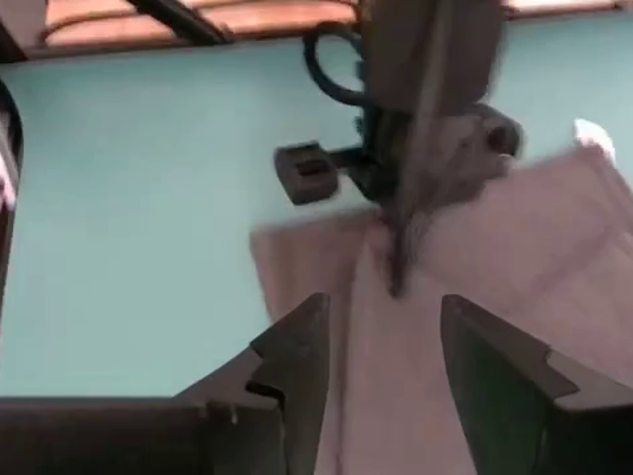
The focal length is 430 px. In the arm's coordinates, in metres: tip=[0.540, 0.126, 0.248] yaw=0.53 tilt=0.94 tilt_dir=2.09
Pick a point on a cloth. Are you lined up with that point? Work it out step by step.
Cloth: at (553, 251)
Going straight down, the gripper lands at: (349, 444)
Gap right in the picture ≈ 0.186 m
Gap up in the picture ≈ 0.162 m
Picture right, in the arm's axes = (cos(yaw), sin(yaw)) = (cos(0.53), sin(0.53)) = (0.863, 0.506)
Picture up, in the arm's axes = (-sin(yaw), cos(yaw)) = (-0.506, 0.863)
Move = gap right × picture right + gap up × picture up = 0.186 × (0.863, 0.506) + 0.162 × (-0.506, 0.863) = (0.079, 0.234) m
New position = tip + move = (0.540, 0.126) + (0.079, 0.234) = (0.619, 0.360) m
Length of the move = √(0.079² + 0.234²) = 0.247 m
Lined up (within 0.02 m)? 0.247 ≥ 0.02, so no
